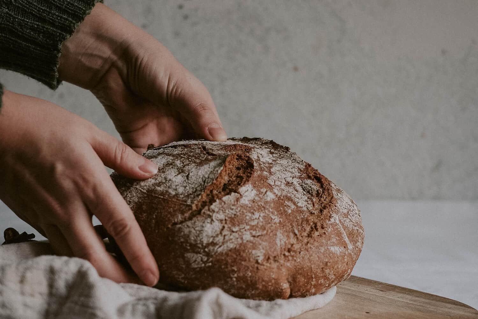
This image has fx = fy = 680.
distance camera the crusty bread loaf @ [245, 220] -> 50.3 cm
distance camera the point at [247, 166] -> 54.8 cm
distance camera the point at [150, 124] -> 72.3 cm
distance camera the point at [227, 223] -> 50.1 cm
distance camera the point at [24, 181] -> 49.4 cm
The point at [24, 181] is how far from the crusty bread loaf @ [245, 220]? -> 16.4 cm
